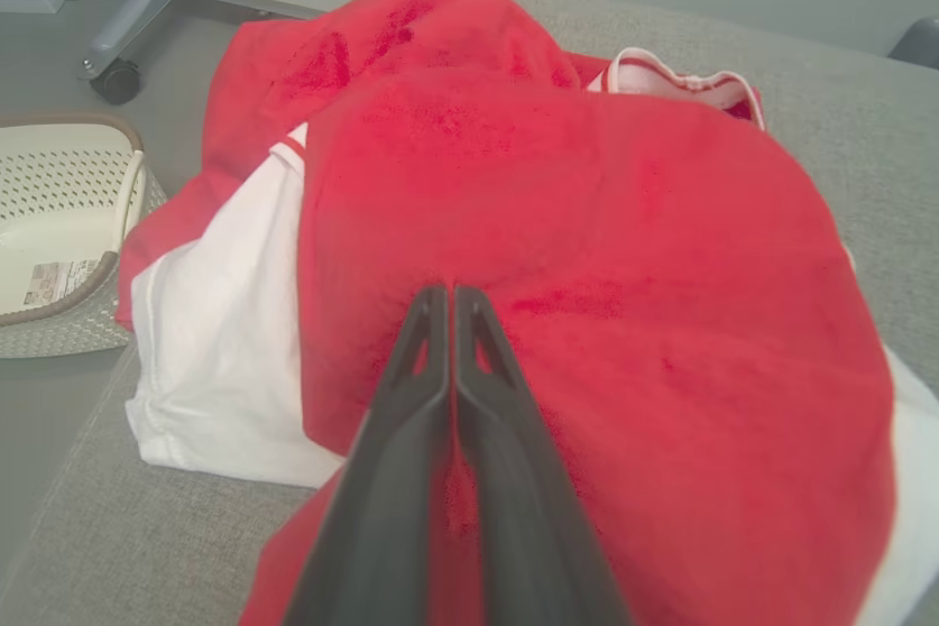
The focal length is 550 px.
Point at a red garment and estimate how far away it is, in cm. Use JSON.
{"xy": [627, 214], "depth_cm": 15.4}
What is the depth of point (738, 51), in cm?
29.3
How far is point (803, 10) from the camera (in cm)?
52.4
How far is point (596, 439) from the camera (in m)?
0.11
